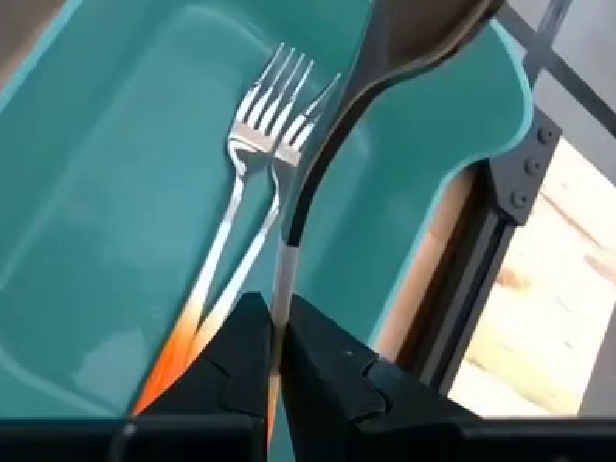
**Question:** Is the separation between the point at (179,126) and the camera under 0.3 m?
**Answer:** yes

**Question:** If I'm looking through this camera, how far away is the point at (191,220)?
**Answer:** 0.210 m

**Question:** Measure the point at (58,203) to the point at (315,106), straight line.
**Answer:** 0.120 m

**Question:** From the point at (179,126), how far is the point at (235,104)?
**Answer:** 0.028 m

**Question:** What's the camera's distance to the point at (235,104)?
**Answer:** 0.221 m

